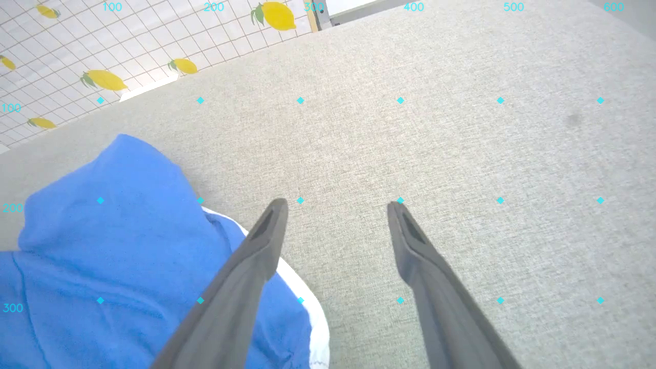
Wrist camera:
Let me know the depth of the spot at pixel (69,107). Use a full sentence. In camera coordinates, the spot at pixel (69,107) has a depth of 822 mm.
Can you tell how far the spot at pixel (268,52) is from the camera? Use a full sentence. The spot at pixel (268,52) sits 330 mm from the camera.
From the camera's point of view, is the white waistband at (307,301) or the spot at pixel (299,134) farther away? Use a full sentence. Between the spot at pixel (299,134) and the white waistband at (307,301), the object deeper in the scene is the spot at pixel (299,134).
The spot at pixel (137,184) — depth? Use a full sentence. Relative to the camera, the spot at pixel (137,184) sits at a depth of 173 mm.
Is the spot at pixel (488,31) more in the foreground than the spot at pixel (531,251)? No
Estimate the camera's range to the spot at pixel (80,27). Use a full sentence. The spot at pixel (80,27) sits 645 mm from the camera.
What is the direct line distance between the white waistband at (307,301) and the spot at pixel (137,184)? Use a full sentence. Measured point to point, the white waistband at (307,301) and the spot at pixel (137,184) are 142 mm apart.
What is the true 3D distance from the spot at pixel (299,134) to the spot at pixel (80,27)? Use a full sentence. distance from the spot at pixel (299,134) to the spot at pixel (80,27) is roughly 866 mm
